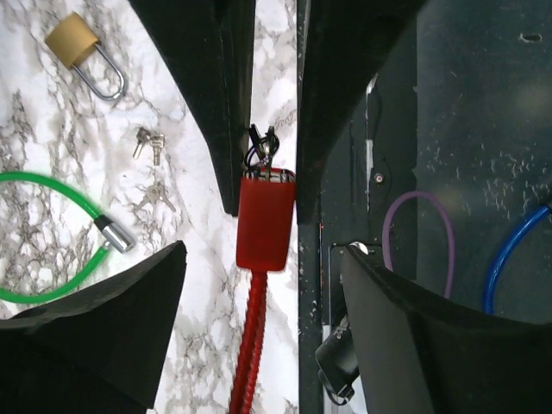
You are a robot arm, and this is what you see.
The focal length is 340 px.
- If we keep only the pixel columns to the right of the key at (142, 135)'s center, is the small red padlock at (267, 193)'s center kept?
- Yes.
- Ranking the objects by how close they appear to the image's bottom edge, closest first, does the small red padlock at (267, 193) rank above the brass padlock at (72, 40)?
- Yes.
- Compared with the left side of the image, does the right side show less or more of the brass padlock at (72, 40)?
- Less.
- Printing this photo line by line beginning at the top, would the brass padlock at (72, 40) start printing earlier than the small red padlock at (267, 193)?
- Yes.
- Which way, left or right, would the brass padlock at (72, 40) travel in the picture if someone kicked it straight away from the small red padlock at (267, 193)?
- Left.
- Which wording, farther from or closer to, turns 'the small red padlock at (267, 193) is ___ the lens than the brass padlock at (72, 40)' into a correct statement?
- Closer to.
